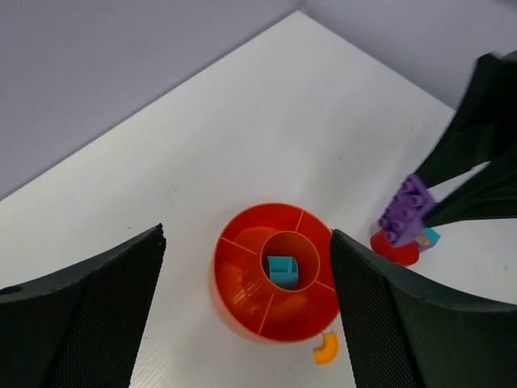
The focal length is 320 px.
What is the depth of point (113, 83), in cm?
43.6
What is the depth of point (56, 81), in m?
0.365
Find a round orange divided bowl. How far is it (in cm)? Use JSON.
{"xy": [237, 256], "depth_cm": 35.2}
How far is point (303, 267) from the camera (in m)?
0.340
